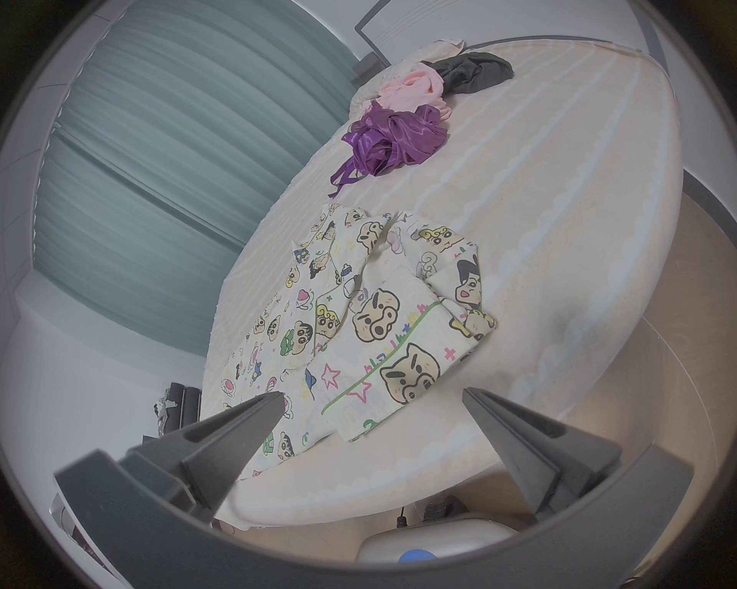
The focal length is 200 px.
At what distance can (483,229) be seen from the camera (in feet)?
0.578

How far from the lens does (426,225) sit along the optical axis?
21.9cm

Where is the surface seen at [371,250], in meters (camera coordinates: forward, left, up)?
(0.252, -0.004, 0.057)

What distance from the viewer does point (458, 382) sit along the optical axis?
0.138 meters

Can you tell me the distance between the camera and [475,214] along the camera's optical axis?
188 mm

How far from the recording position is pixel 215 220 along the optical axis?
4.132 feet

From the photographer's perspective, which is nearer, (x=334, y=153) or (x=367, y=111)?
(x=367, y=111)

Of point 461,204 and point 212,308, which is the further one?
point 212,308

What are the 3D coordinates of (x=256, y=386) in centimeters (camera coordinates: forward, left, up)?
(32.7, 21.2, -17.5)

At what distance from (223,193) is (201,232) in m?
0.369

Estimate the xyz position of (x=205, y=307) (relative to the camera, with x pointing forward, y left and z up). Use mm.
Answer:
(1637, 1616, -131)

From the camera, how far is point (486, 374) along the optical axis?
0.128 m

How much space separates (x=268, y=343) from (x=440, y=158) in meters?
0.457

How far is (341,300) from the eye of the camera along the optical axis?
257mm

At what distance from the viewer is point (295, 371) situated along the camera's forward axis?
24.8 cm

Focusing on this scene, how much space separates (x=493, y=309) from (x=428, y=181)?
0.212m

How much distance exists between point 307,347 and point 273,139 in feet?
5.122

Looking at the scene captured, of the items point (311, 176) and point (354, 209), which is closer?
point (354, 209)

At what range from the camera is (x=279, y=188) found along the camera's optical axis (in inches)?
52.90

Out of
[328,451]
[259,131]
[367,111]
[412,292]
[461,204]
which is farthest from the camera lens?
[259,131]

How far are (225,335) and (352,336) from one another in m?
0.734

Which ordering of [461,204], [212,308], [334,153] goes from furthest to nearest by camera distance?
1. [212,308]
2. [334,153]
3. [461,204]

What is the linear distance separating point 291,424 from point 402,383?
18.0 centimetres
